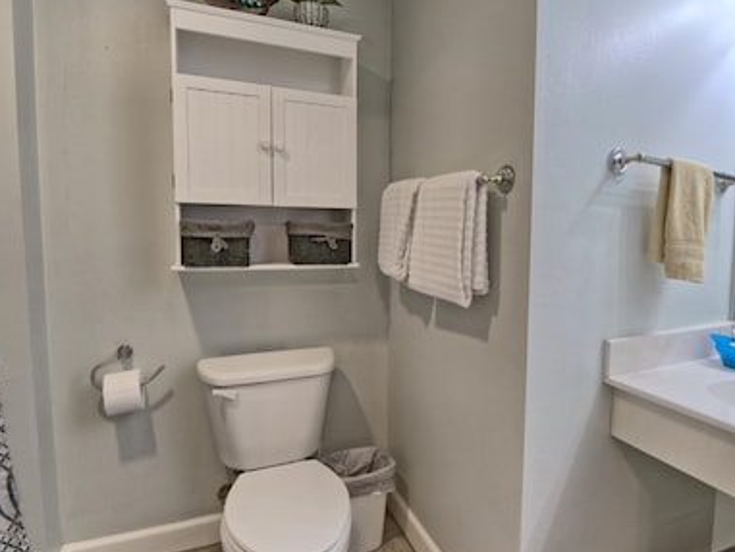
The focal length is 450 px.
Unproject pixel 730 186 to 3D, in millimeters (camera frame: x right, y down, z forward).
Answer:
(1208, -298, 1356)

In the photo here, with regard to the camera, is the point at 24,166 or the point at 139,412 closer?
the point at 24,166

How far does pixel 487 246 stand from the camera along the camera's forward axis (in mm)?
1231

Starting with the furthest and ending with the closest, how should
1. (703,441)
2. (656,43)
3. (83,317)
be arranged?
(83,317), (656,43), (703,441)

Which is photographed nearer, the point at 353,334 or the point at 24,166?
the point at 24,166

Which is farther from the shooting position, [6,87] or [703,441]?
[6,87]

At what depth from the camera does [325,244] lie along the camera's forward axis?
1696mm

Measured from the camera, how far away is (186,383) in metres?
1.79

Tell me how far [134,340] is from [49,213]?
51 centimetres

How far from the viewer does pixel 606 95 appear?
112 centimetres

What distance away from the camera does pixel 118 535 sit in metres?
1.76

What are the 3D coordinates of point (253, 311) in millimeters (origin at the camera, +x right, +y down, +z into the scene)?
(-435, 140, 1821)

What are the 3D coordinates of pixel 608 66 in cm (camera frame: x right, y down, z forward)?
(65, -56, 112)

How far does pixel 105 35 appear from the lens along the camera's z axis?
5.28ft

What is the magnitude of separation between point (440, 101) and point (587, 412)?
1.08m

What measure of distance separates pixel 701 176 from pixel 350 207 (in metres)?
1.13

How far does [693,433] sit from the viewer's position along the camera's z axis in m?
0.99

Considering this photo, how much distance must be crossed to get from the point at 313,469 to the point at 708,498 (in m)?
1.33

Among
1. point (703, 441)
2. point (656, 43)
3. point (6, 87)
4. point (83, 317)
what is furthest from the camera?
point (83, 317)

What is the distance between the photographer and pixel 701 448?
3.22 feet

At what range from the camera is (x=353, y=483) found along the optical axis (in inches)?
66.2

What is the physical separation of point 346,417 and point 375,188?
3.29 ft

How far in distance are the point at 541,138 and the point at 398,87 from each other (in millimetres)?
917
